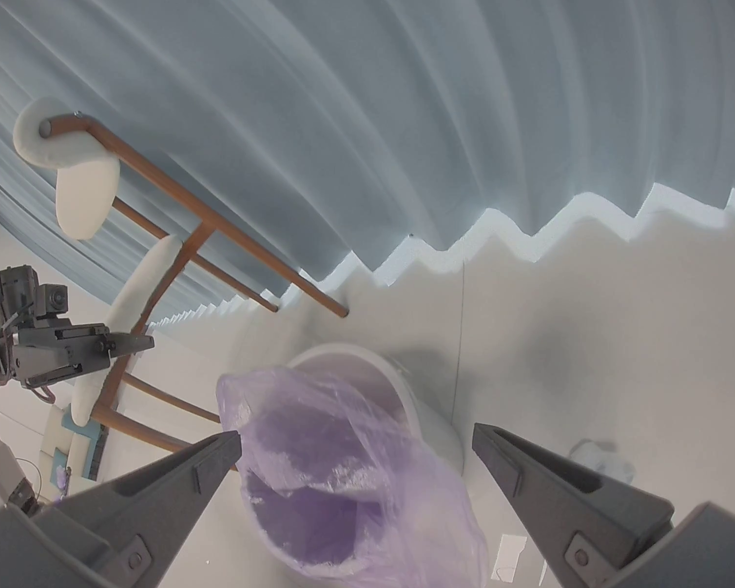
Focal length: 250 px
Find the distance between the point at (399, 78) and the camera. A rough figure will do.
Roughly 31cm.
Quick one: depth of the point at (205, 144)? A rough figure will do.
Roughly 44cm.
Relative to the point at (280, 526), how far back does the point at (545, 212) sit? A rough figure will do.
The point at (545, 212) is 23cm farther back.
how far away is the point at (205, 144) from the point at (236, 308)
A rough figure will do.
Straight line: 76cm.
